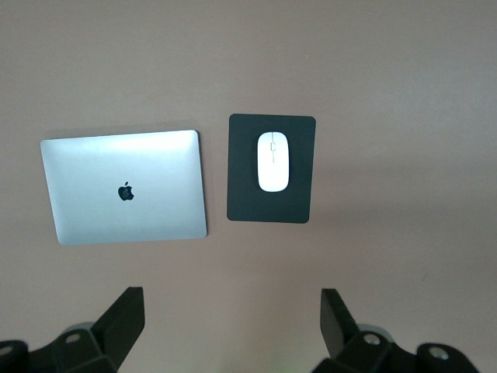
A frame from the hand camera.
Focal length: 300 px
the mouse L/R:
right
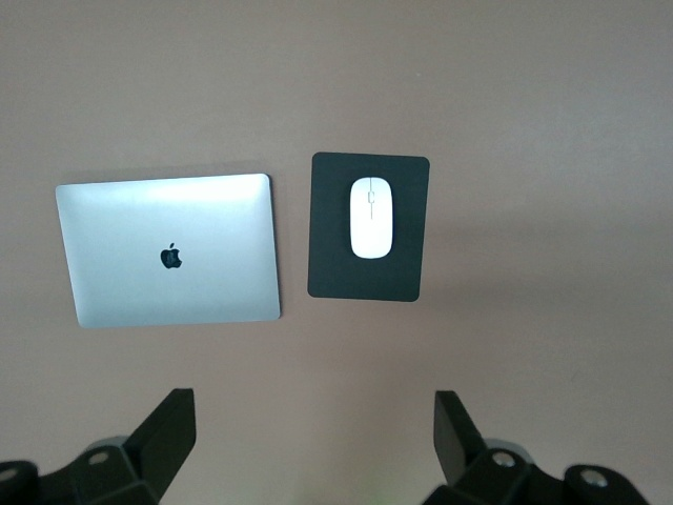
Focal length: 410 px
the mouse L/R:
right
